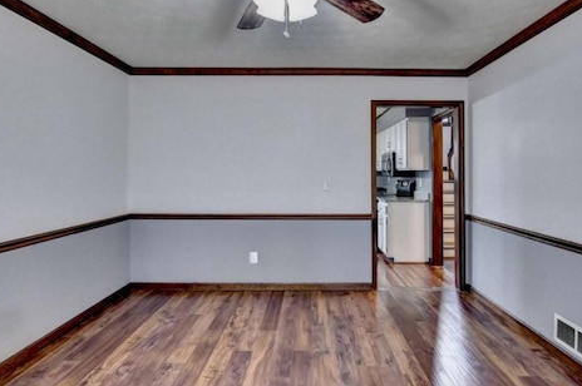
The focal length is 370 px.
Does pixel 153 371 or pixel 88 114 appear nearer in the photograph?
pixel 153 371

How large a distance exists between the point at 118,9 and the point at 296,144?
6.45 ft

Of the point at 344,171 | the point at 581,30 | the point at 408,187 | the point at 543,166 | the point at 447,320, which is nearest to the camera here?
the point at 581,30

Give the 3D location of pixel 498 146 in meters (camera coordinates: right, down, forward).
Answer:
(1.91, -0.43, 3.20)

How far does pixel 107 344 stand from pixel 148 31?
7.88 feet

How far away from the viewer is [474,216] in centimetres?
371

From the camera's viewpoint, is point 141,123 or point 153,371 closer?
point 153,371

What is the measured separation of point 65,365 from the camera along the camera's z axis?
258 cm

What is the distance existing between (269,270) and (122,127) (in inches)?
83.4

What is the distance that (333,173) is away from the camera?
393 cm

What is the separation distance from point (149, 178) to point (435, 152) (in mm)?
3706

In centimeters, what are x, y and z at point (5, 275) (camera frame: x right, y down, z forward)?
(-176, 51, 249)

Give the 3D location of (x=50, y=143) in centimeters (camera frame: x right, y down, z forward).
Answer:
(-177, -37, 290)

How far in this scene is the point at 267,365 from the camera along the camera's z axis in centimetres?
246

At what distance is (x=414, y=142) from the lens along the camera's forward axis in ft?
17.1

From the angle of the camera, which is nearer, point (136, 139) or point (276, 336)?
point (276, 336)

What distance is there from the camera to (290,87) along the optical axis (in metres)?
3.91

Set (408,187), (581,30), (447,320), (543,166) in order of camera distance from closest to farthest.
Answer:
(581,30) < (543,166) < (447,320) < (408,187)

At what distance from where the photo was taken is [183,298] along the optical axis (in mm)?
3804

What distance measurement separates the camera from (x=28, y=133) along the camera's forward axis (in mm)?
2677

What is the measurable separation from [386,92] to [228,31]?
178 cm

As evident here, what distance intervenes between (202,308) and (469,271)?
8.93ft

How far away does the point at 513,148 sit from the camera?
2.95 m
